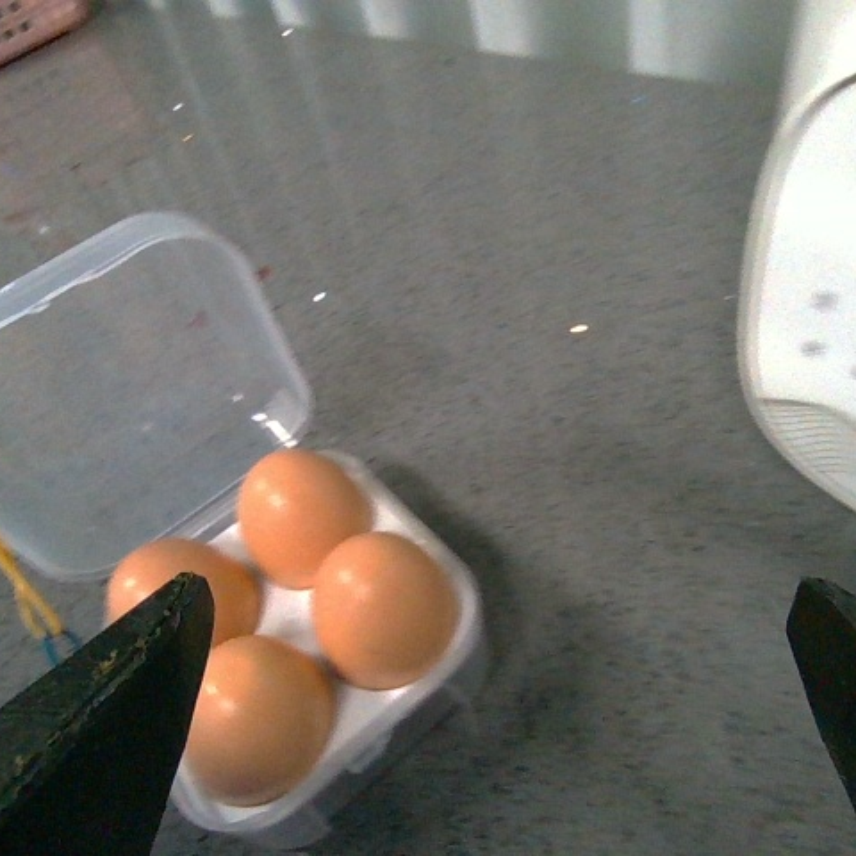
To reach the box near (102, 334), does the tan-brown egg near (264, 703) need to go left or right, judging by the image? Left.
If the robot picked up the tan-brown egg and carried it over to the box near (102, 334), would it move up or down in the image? Up.
